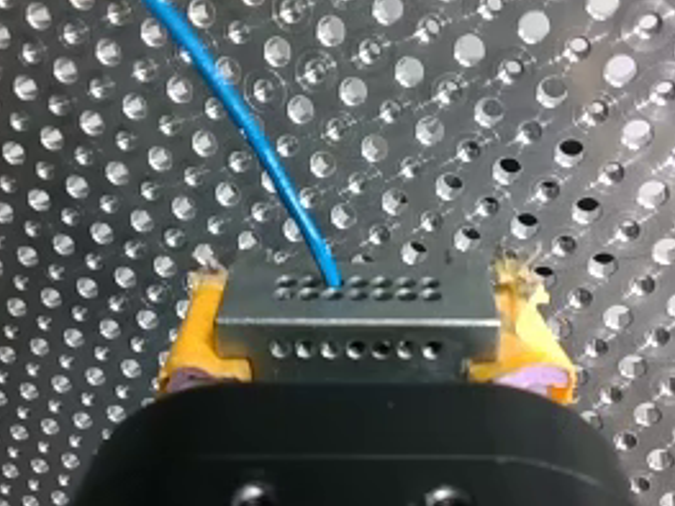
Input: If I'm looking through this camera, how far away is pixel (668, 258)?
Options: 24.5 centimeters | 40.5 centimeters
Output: 24.5 centimeters
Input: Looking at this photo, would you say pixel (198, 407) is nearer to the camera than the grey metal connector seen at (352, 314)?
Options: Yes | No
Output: Yes
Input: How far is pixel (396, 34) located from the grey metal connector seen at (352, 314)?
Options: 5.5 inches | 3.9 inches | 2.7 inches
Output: 5.5 inches
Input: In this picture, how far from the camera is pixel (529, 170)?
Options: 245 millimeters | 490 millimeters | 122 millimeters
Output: 245 millimeters
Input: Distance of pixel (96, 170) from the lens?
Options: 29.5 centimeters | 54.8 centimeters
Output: 29.5 centimeters
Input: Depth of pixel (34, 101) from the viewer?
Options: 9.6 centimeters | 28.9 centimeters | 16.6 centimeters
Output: 28.9 centimeters
